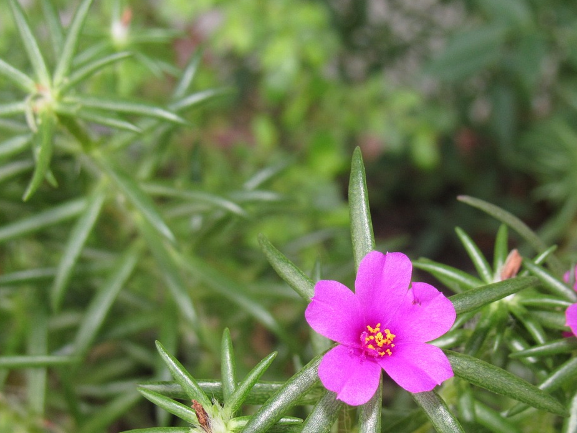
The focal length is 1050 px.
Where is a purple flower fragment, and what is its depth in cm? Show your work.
Pixel: (381, 330)
Edge pixels: (352, 405), (407, 258)
Size in pixels = √((407 − 352)² + (405 − 258)²) = 157 px
Real size ≈ 1.8 cm
Distance = focal length × real size ÷ size in pixels = 1050 × 1.8 ÷ 157 = 12.0 cm
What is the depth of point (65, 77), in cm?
15.3
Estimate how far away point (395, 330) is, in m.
0.120
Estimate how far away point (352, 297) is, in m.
0.117
